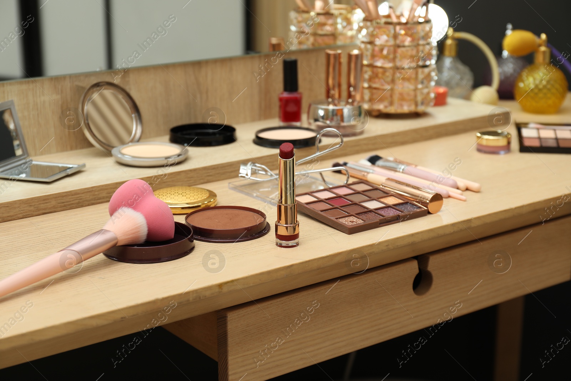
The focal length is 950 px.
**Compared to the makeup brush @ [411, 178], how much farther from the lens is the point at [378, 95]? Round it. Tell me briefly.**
That's about 8 inches.

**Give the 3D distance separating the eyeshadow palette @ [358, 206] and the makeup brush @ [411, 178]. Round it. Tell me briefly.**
3 inches or so.

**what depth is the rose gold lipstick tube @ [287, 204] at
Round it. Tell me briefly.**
31 inches from the camera.

